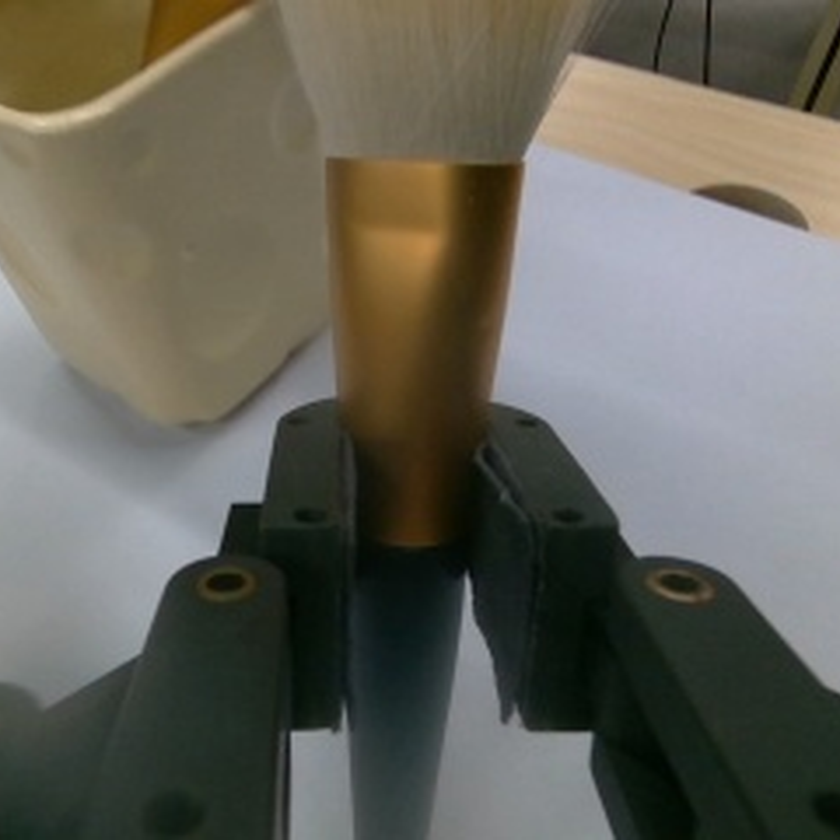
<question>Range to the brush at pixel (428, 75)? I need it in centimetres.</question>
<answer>Close to 6.3 centimetres.</answer>
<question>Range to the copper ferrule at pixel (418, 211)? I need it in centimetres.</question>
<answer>Close to 6.8 centimetres.</answer>
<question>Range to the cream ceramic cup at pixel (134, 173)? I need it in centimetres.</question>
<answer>Close to 15.7 centimetres.</answer>
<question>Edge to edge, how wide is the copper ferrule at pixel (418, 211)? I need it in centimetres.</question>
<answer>I'd estimate 1.6 centimetres.</answer>
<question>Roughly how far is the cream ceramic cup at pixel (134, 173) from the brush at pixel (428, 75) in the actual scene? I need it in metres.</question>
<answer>Around 0.108 metres.</answer>
